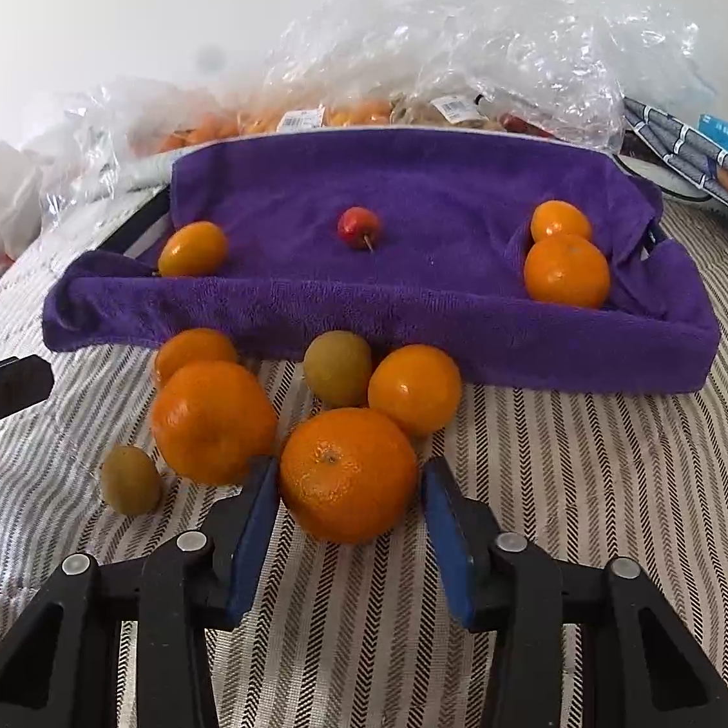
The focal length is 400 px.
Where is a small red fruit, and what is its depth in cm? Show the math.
Pixel: (359, 227)
Edges: (337, 228), (380, 228)
Apparent size = 380 − 337 = 43 px
Real size ≈ 2.3 cm
Depth = focal length × real size / apparent size = 400 × 2.3 / 43 = 21.4 cm
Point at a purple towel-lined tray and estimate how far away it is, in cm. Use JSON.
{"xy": [471, 346], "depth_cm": 13.8}
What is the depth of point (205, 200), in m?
0.27
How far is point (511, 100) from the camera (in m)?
0.27
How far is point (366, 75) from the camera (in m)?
0.34
